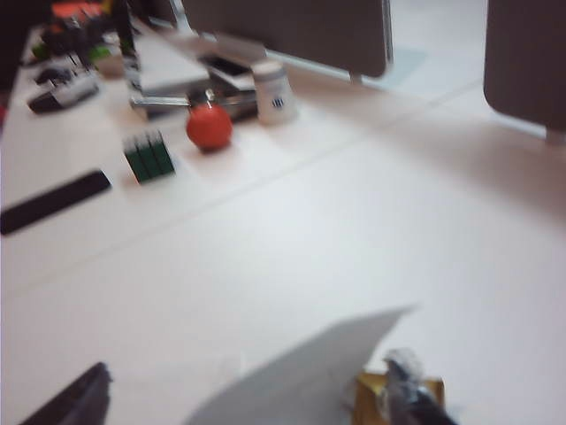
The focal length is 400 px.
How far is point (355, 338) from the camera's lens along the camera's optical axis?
319 mm

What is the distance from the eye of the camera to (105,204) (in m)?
0.594

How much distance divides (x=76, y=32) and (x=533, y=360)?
2072mm

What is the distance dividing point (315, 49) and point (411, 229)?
55.1cm

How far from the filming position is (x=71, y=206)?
0.607 m

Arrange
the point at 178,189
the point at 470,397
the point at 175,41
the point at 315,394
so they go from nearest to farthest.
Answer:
the point at 470,397 < the point at 315,394 < the point at 178,189 < the point at 175,41

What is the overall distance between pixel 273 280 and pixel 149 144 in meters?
0.324

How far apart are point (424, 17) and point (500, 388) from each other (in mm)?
1058

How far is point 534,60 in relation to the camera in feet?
1.465

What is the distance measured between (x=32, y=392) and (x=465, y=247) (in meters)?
0.401

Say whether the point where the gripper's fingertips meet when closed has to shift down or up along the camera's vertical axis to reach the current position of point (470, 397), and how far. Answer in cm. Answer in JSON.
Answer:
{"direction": "down", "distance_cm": 8.5}

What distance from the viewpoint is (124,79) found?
1.231 metres

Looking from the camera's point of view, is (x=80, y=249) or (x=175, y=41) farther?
(x=175, y=41)

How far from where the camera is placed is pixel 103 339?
0.374m

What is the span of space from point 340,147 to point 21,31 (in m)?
2.755

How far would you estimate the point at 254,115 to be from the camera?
761 mm

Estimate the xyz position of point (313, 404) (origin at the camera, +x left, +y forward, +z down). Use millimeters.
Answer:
(-18, 282, 135)

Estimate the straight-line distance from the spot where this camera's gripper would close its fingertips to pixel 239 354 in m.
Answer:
0.248

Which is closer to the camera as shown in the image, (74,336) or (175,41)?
(74,336)

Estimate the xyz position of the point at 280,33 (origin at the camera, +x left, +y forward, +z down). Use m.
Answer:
(0.017, 0.928, -0.409)

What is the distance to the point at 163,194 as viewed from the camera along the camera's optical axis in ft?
1.913

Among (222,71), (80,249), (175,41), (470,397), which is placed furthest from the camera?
(175,41)

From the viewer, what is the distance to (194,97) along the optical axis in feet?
2.482

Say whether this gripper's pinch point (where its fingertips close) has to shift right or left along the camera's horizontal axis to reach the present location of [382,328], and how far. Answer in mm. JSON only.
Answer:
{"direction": "right", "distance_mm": 84}

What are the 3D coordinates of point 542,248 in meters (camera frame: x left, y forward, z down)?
(-0.223, 0.354, 0.033)

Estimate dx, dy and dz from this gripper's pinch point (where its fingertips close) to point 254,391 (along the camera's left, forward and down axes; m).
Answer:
(0.016, 0.204, 0.097)

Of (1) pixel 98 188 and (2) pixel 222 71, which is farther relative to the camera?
(2) pixel 222 71
